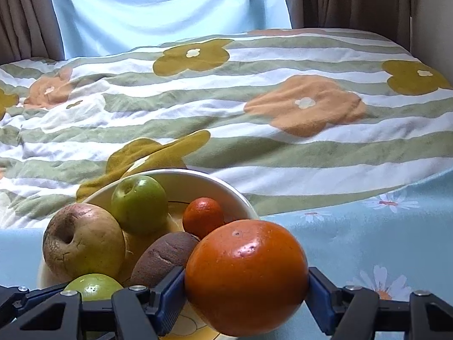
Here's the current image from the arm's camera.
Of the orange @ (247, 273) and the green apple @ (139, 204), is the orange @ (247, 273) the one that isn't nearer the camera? no
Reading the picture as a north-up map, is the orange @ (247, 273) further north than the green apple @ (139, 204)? no
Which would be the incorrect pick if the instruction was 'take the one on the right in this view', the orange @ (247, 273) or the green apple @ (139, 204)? the green apple
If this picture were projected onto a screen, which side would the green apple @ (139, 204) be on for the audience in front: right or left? left
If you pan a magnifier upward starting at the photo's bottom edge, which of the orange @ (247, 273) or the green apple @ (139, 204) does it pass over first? the orange
